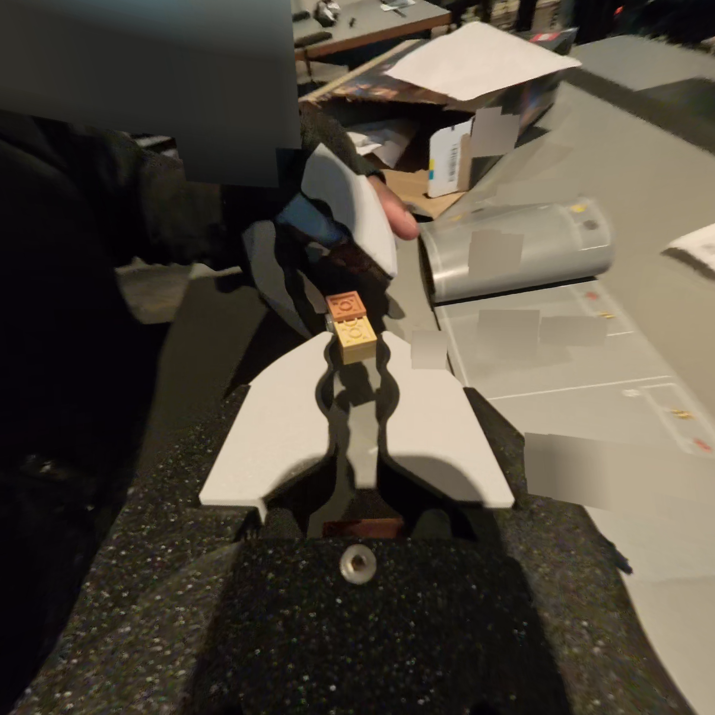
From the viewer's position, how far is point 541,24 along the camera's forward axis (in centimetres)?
356.5

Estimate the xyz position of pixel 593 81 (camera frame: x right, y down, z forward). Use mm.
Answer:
(366, -428, 466)

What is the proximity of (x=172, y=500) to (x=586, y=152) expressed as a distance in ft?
1.638

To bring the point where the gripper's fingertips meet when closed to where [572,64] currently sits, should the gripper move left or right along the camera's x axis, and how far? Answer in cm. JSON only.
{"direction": "right", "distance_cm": 23.3}

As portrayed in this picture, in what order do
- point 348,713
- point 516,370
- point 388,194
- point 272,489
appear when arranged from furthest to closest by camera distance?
point 516,370, point 388,194, point 272,489, point 348,713

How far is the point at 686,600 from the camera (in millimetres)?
129

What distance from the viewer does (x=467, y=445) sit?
0.249 ft

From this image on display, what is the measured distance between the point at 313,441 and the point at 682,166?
46.3cm

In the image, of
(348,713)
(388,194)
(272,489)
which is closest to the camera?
(348,713)

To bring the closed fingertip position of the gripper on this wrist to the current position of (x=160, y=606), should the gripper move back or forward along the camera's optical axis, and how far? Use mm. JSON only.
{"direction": "back", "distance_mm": 99}

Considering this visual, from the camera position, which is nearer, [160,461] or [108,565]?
[108,565]

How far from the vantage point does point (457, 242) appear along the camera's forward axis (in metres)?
0.234

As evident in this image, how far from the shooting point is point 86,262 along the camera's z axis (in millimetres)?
220

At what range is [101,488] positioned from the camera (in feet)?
0.633

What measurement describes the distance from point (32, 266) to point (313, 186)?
0.586 ft

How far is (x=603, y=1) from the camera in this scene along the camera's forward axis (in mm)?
2068

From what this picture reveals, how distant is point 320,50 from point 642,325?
5.780 feet

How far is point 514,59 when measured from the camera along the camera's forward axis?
32.3 cm

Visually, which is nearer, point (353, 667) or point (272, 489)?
point (353, 667)

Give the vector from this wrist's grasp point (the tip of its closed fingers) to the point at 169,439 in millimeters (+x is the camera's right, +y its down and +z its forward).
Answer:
(-136, 69, 73)

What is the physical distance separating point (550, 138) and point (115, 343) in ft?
1.749

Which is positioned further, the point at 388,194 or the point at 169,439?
the point at 169,439

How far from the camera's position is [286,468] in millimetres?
69

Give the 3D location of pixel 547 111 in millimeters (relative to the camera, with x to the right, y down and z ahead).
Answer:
(272, -354, 431)

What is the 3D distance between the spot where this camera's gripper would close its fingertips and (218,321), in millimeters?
194

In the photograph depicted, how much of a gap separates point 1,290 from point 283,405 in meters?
0.198

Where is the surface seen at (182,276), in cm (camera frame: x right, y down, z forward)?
(-102.0, -47.4, 174.9)
